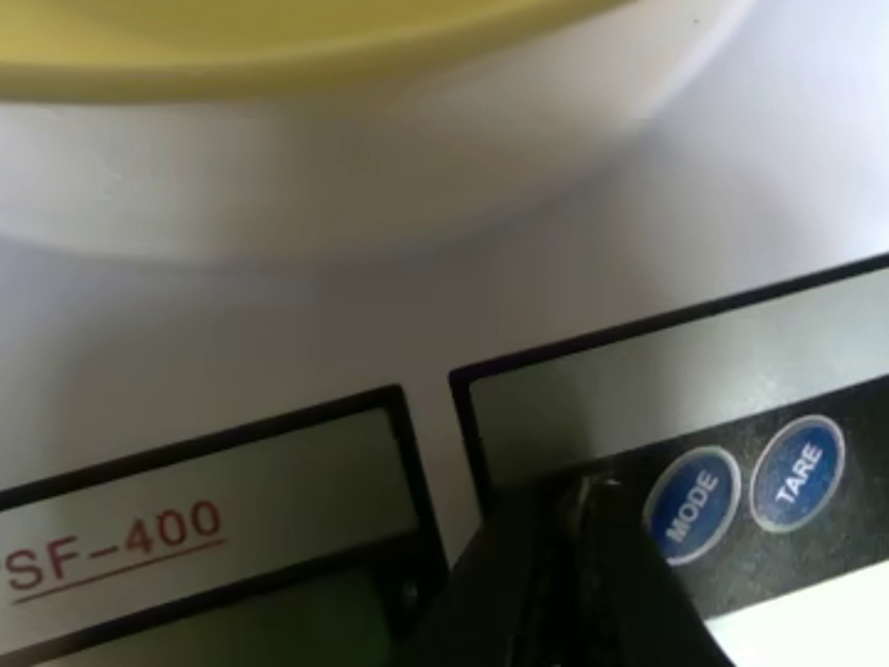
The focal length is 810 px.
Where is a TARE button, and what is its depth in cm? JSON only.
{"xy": [798, 473], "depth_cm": 10.2}
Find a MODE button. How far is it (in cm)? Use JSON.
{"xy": [692, 505], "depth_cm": 9.9}
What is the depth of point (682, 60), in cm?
9.9
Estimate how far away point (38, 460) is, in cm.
8.6
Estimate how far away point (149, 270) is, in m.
0.088
